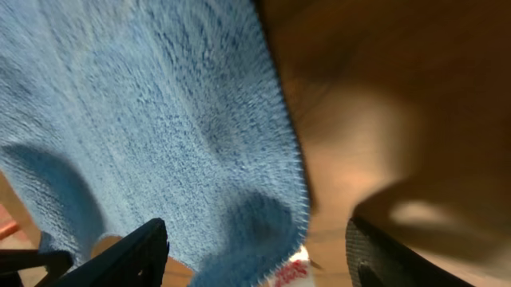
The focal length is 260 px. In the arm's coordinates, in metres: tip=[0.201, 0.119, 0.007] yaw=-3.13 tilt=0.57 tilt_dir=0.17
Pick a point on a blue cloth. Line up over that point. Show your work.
Blue cloth: at (148, 135)
Where the gripper would land: (269, 216)
Error right in the image: about -0.068 m
Error up in the image: about 0.018 m
Image right, in the arm's axes = (cos(yaw), sin(yaw)) = (cos(-3.13), sin(-3.13)) = (-1.000, -0.012)
Image up, in the arm's axes = (-sin(yaw), cos(yaw)) = (0.012, -1.000)
Move = error right * image right + error up * image up = -0.068 * (-1.000, -0.012) + 0.018 * (0.012, -1.000) = (0.068, -0.017) m
Goal = tip + move = (0.201, 0.119) + (0.068, -0.017) = (0.269, 0.102) m
Distance to move = sqrt(0.068^2 + (-0.017)^2) = 0.070 m
Lined up already (within 0.02 m)? 0.070 >= 0.02, so no
